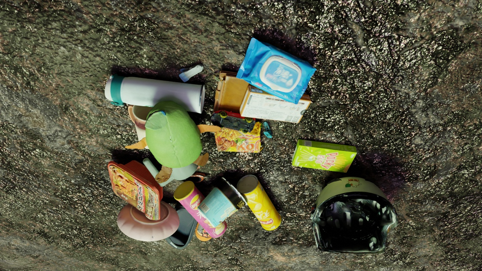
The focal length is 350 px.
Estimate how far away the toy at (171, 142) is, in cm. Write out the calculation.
Opposite edges: (194, 122), (155, 179)
Actual span across the line of sight ≈ 16.5 cm
Span in the image = √((194 − 155)² + (179 − 122)²) = 69 px
Distance = focal length × actual span / span in the image = 350 × 16.5 / 69 = 83.7 cm
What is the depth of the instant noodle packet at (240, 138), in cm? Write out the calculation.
Opposite edges: (214, 137), (260, 137)
Actual span across the line of sight ≈ 12.0 cm
Span in the image = 260 − 214 = 46 px
Distance = focal length × actual span / span in the image = 350 × 12.0 / 46 = 91.3 cm
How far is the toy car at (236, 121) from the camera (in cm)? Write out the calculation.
Opposite edges: (211, 116), (254, 125)
Actual span across the line of sight ≈ 10.5 cm
Span in the image = √((254 − 211)² + (125 − 116)²) = 44 px
Distance = focal length × actual span / span in the image = 350 × 10.5 / 44 = 83.5 cm
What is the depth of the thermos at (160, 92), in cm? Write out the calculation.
Opposite edges: (104, 89), (204, 101)
Actual span across the line of sight ≈ 23.3 cm
Span in the image = √((204 − 104)² + (101 − 89)²) = 101 px
Distance = focal length × actual span / span in the image = 350 × 23.3 / 101 = 80.7 cm
